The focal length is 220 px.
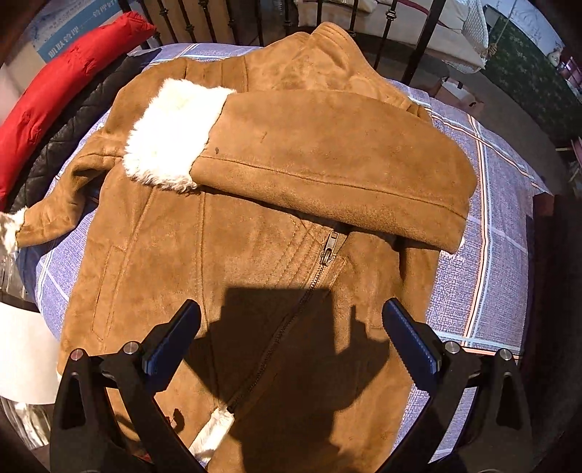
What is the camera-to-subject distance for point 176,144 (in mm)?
189

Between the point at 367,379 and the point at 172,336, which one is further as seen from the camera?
the point at 367,379

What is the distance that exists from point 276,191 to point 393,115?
0.129m

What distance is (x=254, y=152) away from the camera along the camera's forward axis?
18.6cm

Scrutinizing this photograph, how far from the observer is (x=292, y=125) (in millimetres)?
183

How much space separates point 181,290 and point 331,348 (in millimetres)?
137

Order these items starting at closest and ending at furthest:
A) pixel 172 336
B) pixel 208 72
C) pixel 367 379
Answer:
pixel 172 336, pixel 367 379, pixel 208 72

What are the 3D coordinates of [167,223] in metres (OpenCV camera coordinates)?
(-0.121, -0.011, 0.192)

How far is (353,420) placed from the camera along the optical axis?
137 millimetres

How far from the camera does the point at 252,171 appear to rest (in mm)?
185

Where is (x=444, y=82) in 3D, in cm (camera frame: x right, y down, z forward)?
(64.9, -64.6, 61.1)

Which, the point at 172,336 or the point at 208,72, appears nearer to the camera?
the point at 172,336

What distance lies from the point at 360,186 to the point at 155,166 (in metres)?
0.196

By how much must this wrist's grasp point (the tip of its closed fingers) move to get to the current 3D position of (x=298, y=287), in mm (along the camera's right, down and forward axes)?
(4, 5, 45)

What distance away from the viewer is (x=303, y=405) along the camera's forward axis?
0.471 feet

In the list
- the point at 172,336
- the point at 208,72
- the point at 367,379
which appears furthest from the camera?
the point at 208,72

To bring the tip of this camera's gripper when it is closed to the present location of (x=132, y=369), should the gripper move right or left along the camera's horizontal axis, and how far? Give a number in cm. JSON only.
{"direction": "left", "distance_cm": 5.5}

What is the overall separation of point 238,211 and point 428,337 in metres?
0.172

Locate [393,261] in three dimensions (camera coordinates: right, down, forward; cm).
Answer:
(8.7, 2.3, 17.7)

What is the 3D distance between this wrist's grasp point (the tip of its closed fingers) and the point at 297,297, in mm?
45

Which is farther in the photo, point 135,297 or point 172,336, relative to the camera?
point 135,297

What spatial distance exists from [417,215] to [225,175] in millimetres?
166

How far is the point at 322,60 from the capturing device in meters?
0.203

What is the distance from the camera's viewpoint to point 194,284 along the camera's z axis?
0.583ft

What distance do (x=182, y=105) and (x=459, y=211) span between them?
0.296 metres

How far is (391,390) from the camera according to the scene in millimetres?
145

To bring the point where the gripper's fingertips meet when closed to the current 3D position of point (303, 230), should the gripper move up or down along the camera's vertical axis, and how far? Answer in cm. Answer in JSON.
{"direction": "up", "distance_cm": 4.0}
